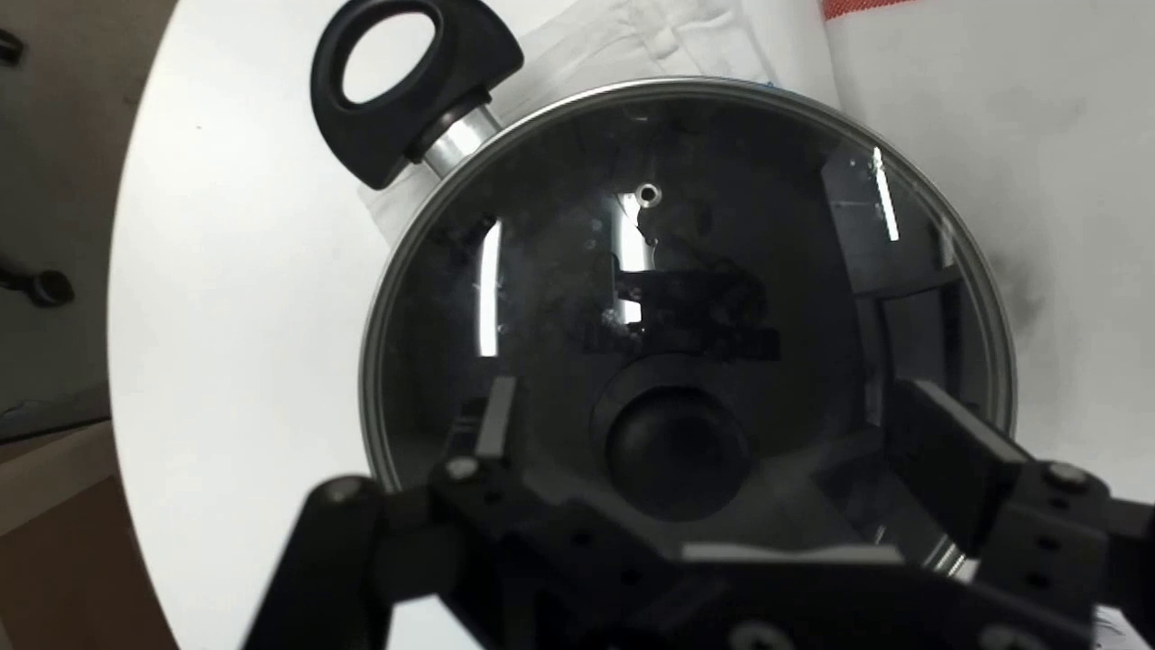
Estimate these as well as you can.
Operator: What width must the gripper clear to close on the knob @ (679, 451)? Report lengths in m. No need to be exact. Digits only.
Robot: 0.04
